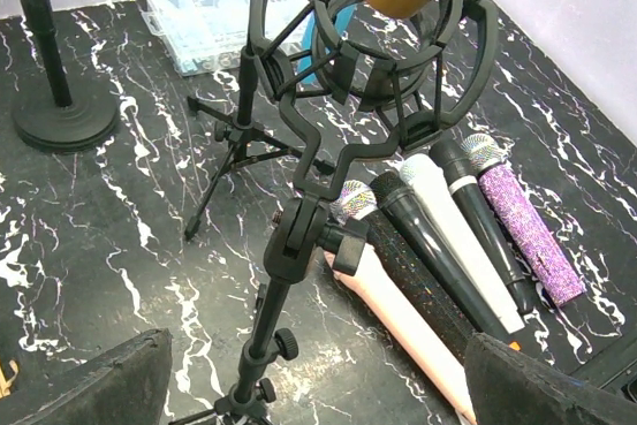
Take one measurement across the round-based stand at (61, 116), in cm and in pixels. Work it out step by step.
Actual span ≈ 10.8 cm
Opposite edges: (15, 128), (116, 104)
Span in pixels = √((116 − 15)² + (128 − 104)²) = 104 px
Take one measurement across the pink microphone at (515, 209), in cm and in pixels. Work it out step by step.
Actual span ≈ 23.3 cm
Opposite edges: (472, 136), (570, 300)
Span in pixels = √((570 − 472)² + (300 − 136)²) = 191 px
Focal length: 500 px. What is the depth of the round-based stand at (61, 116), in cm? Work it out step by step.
Depth = focal length × actual span / span in pixels = 500 × 10.8 / 104 = 51.9 cm
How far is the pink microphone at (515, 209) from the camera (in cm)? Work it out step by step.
Depth = focal length × actual span / span in pixels = 500 × 23.3 / 191 = 61.0 cm
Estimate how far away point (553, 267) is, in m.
0.569
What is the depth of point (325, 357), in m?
0.492
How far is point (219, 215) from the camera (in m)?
0.541
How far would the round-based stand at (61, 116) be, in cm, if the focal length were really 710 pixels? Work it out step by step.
Depth = focal length × actual span / span in pixels = 710 × 10.8 / 104 = 73.7 cm
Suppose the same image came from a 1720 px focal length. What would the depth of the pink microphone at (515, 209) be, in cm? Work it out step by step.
Depth = focal length × actual span / span in pixels = 1720 × 23.3 / 191 = 209.8 cm
